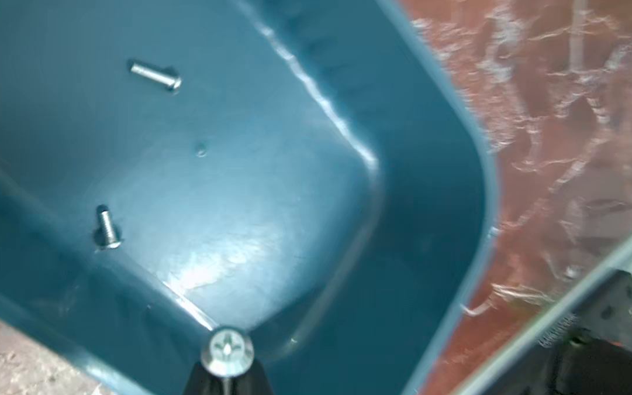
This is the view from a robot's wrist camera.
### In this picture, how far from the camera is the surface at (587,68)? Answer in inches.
14.6 in

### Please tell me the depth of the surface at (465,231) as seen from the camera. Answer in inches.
8.5 in

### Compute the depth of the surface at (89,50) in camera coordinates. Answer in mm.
150 mm

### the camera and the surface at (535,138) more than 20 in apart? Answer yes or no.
no

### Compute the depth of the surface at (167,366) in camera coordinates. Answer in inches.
6.4 in

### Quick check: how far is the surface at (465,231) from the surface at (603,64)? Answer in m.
0.264 m

